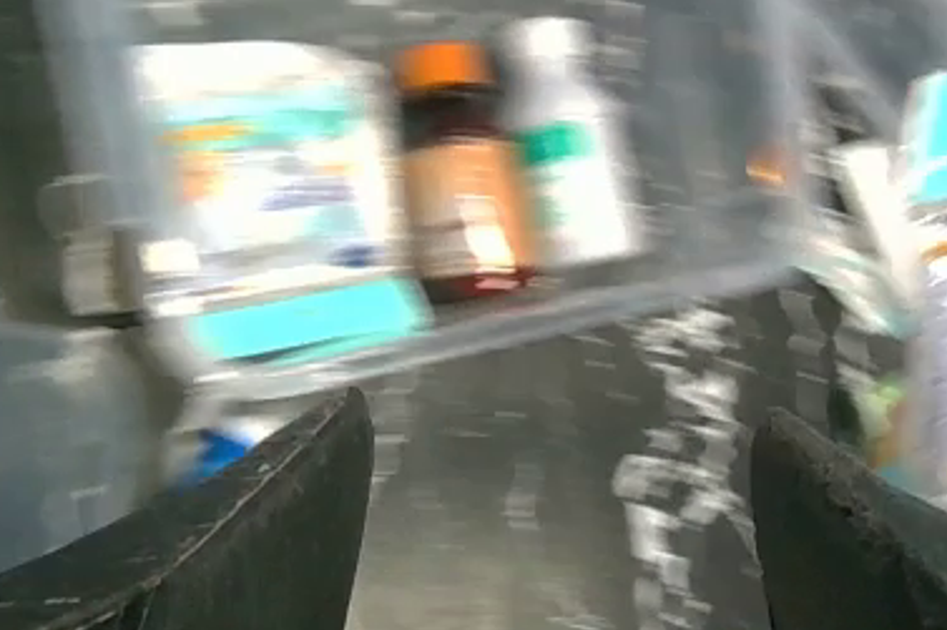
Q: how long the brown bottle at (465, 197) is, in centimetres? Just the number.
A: 9.7
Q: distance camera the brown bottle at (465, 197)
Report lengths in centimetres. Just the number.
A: 36.5
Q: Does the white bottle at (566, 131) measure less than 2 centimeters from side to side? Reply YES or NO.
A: NO
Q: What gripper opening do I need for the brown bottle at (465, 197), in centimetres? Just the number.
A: 4.4
